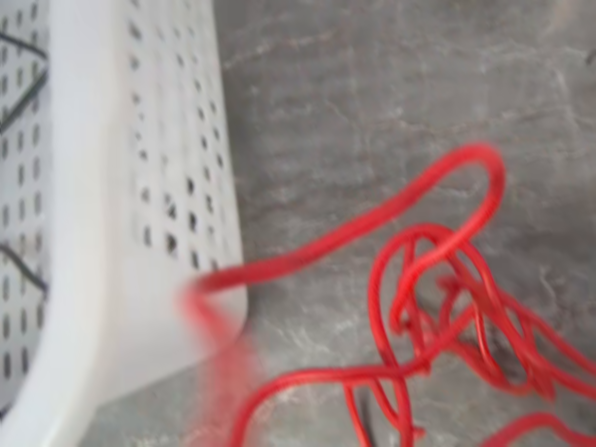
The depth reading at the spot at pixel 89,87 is 11 cm.
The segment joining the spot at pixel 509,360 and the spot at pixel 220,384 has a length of 11 cm.
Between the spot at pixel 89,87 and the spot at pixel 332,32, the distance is 13 cm.
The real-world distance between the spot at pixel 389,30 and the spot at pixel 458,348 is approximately 12 cm.
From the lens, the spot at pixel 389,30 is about 20 cm away.
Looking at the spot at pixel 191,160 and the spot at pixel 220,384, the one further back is the spot at pixel 220,384.
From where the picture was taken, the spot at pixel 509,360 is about 15 cm away.
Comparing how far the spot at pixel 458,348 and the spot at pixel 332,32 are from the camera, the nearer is the spot at pixel 458,348.
